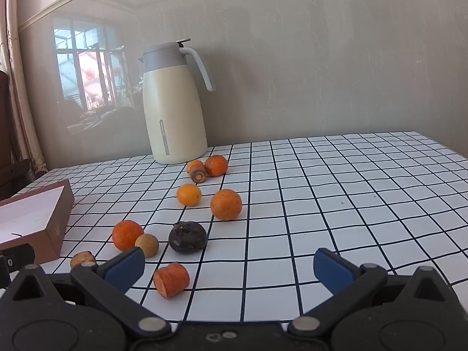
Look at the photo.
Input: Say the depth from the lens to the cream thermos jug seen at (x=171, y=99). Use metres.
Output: ~0.525 m
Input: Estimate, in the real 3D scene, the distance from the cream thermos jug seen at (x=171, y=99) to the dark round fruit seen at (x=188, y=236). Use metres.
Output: ~0.357 m
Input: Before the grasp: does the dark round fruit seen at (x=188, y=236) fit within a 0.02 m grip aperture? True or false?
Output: false
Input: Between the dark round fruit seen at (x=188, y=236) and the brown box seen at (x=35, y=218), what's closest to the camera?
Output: the dark round fruit
